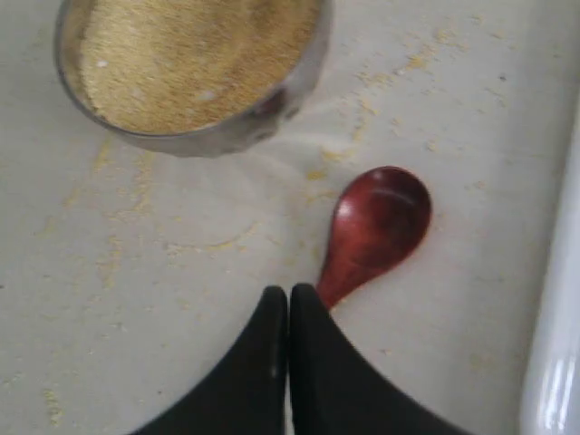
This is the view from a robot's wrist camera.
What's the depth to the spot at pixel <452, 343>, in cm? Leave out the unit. 19.7
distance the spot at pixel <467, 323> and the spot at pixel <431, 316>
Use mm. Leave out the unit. 15
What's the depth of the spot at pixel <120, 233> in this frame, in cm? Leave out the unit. 26.0
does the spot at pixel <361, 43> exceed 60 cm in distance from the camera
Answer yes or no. no
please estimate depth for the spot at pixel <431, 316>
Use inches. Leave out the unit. 8.0
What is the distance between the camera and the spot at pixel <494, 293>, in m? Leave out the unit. 0.199
